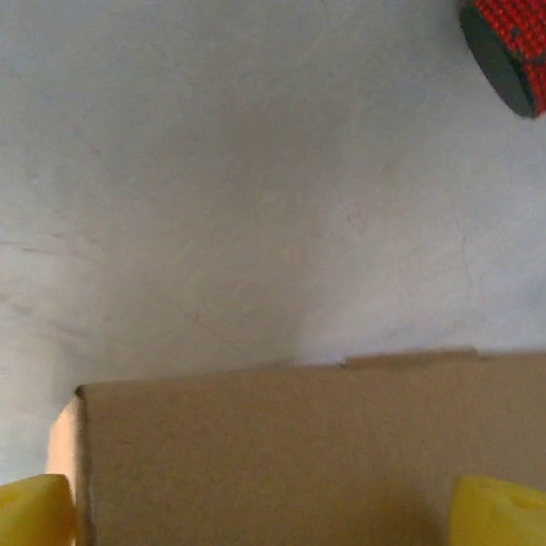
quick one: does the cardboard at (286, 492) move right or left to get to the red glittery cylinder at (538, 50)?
right
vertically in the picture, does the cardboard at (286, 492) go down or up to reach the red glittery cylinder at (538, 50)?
up
